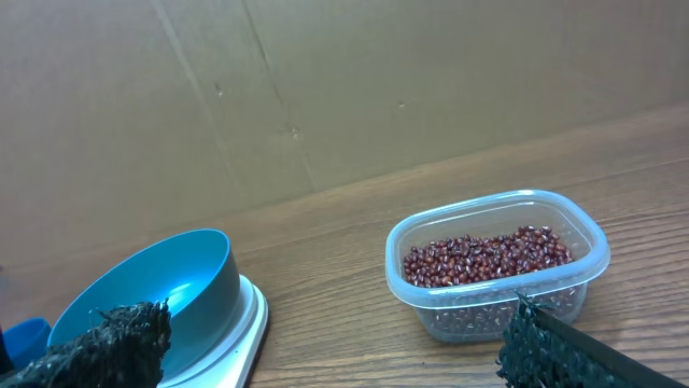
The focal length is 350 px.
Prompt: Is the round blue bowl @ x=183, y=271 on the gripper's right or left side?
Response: left

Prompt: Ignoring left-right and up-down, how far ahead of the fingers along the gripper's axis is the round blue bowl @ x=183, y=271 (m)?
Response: 0.257

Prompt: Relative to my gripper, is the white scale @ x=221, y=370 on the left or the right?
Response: left

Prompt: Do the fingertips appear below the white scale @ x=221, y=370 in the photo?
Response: no

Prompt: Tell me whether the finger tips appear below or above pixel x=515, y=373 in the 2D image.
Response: above

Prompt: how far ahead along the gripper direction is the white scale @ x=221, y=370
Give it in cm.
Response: 14.5

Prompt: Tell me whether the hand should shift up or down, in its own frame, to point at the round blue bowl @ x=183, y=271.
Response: down

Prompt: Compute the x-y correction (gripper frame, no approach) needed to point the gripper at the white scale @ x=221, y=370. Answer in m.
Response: left by 0.109; down by 0.203

